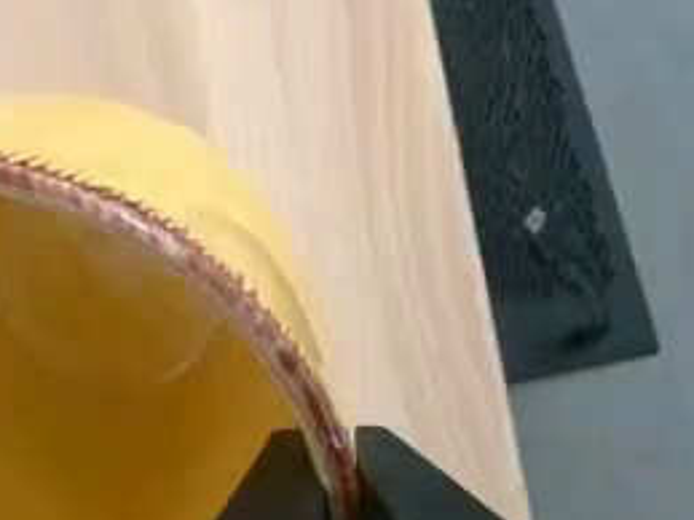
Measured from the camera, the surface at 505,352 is 30.4 inches away.
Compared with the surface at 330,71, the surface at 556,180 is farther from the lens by 20.7 inches.
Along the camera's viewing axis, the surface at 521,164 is 32.7 inches out.
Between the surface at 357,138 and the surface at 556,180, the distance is 22.1 inches.
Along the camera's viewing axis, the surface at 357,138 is 12.0 inches out.
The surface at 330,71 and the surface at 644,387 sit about 51.9 inches from each other.
